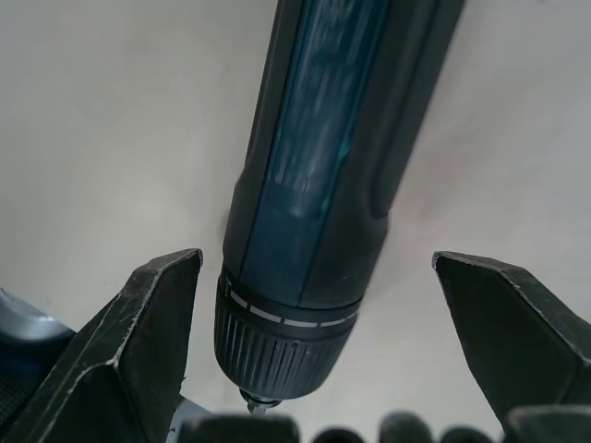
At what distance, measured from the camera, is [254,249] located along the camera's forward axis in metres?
0.08

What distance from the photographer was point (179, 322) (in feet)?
0.29

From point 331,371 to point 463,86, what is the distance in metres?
0.08

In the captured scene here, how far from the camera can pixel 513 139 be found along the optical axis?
0.303 feet

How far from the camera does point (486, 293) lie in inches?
3.16

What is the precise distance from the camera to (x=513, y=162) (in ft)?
0.31

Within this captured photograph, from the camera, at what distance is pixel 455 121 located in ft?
0.30

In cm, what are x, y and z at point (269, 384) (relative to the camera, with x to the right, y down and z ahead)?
(-0.8, 4.3, 9.4)

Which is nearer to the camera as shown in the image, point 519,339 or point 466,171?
point 519,339

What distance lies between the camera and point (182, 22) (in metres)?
0.09

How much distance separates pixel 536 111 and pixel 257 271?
0.08m

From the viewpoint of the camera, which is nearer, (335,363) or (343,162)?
(343,162)

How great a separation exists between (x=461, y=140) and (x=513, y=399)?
6.0 centimetres

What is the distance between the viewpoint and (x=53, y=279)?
127 mm

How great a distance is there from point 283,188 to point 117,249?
73mm

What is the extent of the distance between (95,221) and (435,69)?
0.350 feet

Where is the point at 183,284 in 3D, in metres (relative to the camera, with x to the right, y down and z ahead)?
(-0.030, 0.017, 0.092)

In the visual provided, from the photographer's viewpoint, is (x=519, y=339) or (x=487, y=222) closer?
(x=519, y=339)

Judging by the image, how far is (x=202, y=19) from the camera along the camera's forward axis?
8.8cm

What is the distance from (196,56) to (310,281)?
0.06 metres

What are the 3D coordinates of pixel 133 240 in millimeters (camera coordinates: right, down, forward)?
(-54, 7, 117)
